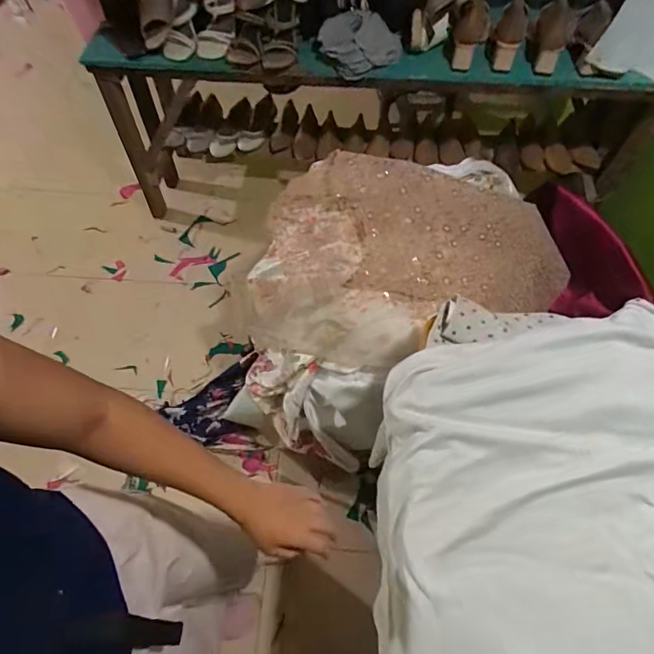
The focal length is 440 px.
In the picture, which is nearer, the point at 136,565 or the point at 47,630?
the point at 47,630

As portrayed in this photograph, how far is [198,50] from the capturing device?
47.87 inches

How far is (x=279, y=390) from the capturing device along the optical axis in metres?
1.007

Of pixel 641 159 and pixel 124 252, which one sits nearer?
pixel 641 159

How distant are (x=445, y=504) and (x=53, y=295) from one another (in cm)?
165.6

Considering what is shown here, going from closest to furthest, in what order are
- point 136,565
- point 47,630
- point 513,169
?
point 47,630 < point 136,565 < point 513,169

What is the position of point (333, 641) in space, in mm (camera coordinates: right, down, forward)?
(16, 786, 1090)

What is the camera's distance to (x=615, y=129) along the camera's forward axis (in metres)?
1.457

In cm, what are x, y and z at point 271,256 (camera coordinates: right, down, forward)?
(-12.4, -15.6, 98.2)

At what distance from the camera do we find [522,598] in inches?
19.06

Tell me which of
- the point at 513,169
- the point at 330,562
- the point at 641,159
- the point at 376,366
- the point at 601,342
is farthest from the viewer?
the point at 513,169

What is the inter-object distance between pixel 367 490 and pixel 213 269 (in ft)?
3.080

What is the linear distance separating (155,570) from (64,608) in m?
0.138

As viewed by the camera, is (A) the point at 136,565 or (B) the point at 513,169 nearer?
(A) the point at 136,565

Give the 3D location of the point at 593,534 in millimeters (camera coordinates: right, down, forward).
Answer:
(316, 246, 520)

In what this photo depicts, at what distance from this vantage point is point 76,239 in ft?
5.746

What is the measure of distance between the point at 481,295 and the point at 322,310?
310 mm

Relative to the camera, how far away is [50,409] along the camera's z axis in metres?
0.335

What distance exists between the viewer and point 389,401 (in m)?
0.603

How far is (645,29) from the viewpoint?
4.675 feet

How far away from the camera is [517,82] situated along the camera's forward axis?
1.170 meters

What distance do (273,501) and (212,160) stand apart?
1.734 metres

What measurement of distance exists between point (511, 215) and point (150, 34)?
1025 millimetres
